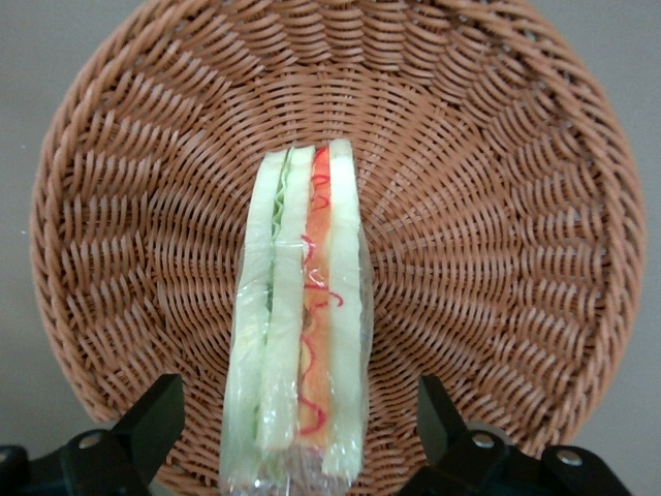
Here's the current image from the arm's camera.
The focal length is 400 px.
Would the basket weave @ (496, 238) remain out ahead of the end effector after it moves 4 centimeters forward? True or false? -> true
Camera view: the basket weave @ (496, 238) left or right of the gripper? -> right
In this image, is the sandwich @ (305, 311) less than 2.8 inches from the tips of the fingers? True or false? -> true
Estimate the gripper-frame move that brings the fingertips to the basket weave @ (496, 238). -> right by 10.3 centimeters, up by 5.0 centimeters and forward by 6.7 centimeters
